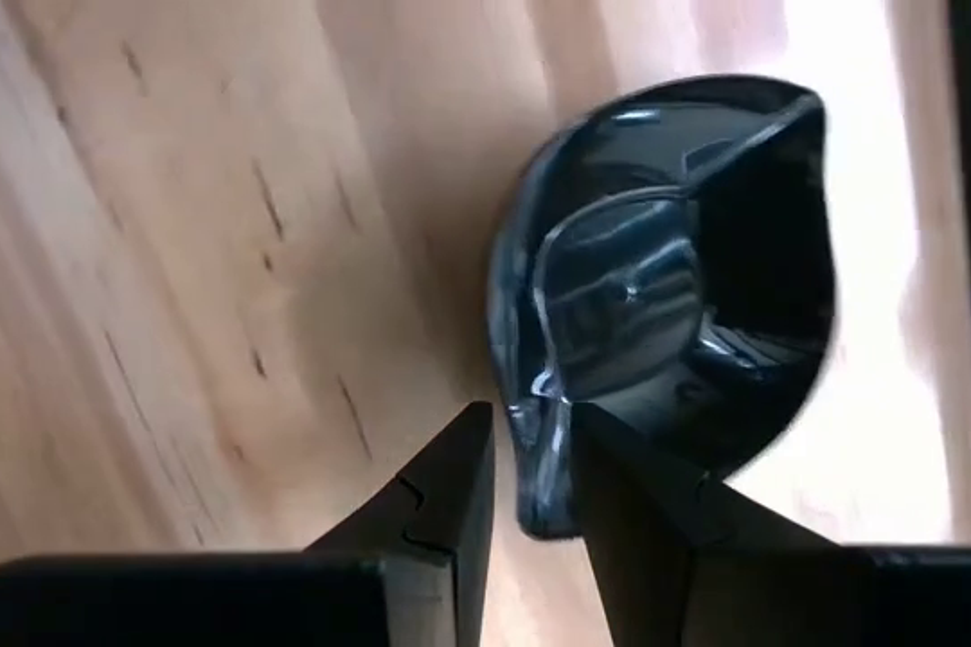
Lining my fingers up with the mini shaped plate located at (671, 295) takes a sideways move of 1.3 inches right.
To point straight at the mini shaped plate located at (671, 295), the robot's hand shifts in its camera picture up.
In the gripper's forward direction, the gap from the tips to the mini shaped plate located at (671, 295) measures 1.2 inches.
